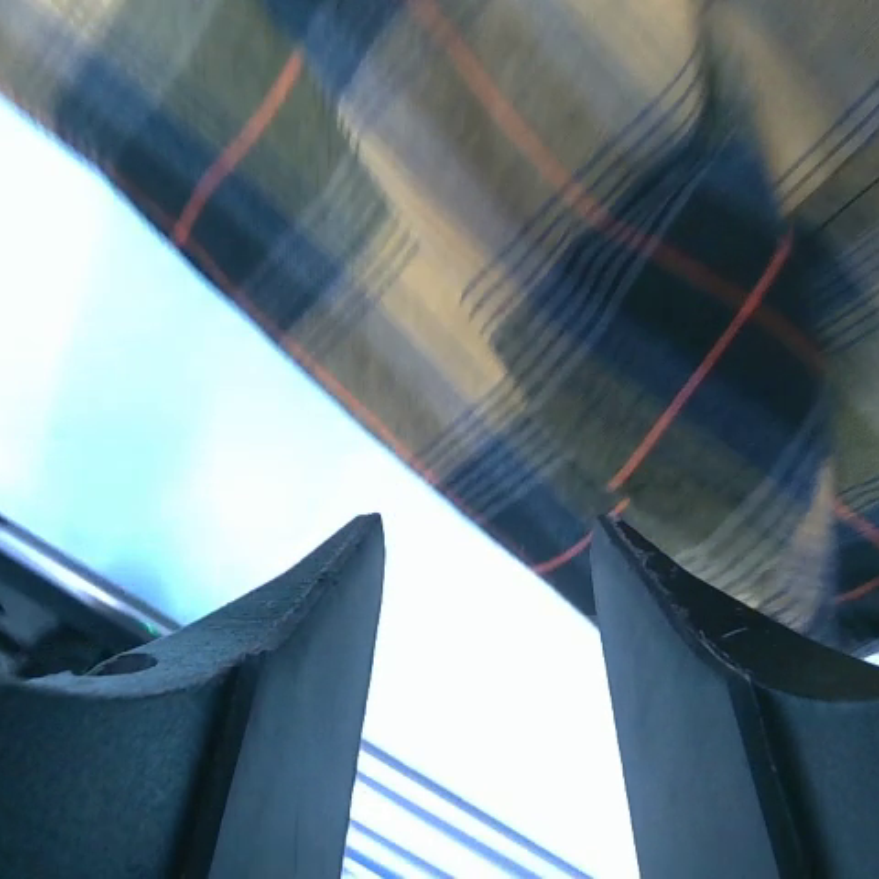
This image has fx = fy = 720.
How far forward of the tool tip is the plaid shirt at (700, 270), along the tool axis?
Around 3.9 centimetres to go.
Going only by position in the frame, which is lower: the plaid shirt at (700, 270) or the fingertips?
The fingertips are lower in the frame.
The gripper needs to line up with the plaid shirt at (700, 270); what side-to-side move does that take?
4.4 centimetres to the right, more or less.
